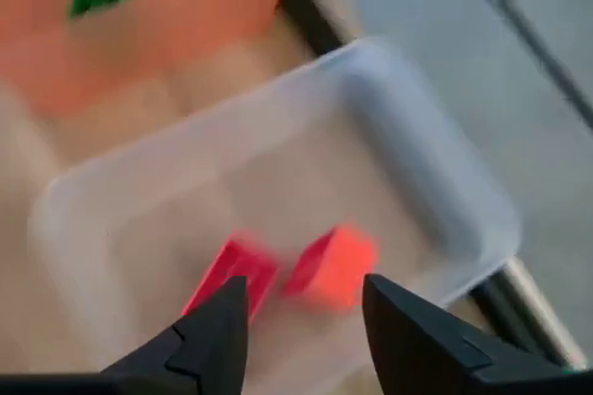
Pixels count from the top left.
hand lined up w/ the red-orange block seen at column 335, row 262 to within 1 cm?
nope
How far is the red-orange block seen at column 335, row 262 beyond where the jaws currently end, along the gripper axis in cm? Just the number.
5.6
